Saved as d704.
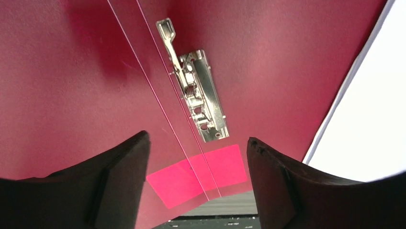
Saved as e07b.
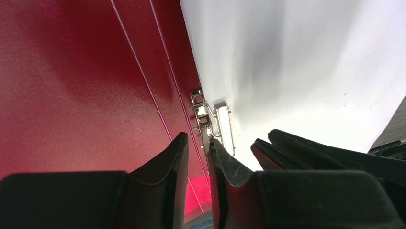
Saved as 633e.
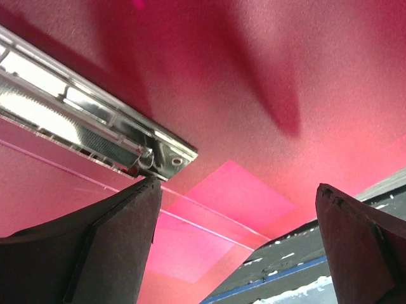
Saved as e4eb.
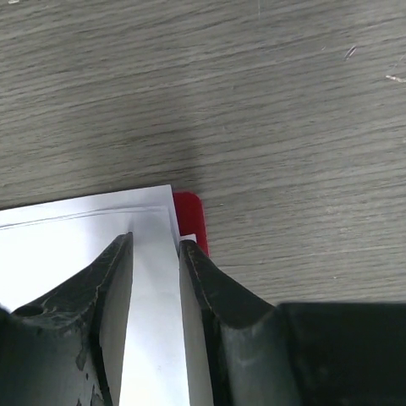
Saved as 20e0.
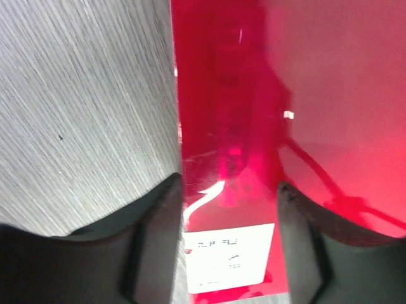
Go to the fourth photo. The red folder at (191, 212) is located 2 cm from the end effector's fingertips.
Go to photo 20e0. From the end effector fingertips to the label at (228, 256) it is 6 cm.
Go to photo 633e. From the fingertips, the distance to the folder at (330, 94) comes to 7 cm.
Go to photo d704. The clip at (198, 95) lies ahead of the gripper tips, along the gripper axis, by 6 cm.
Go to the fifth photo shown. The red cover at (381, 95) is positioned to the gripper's right.
